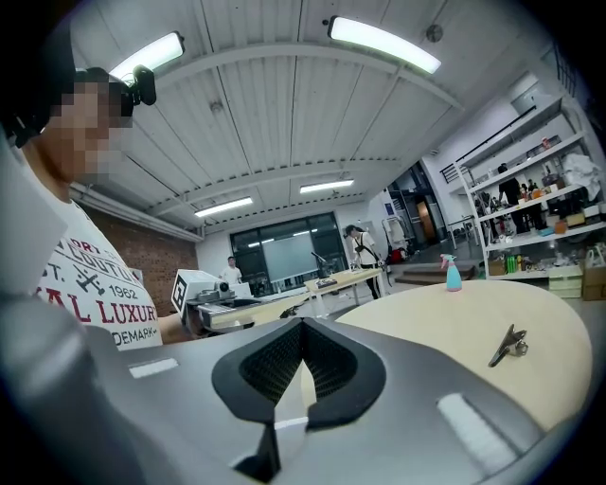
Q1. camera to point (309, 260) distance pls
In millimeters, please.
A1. 4403 millimeters

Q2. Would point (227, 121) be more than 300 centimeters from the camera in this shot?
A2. no

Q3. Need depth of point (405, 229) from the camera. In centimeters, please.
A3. 424.3 centimeters

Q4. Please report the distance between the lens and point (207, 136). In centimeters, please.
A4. 138.4 centimeters

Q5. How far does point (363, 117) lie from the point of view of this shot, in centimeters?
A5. 162.4 centimeters

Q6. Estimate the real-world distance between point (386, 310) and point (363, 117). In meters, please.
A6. 2.457 meters

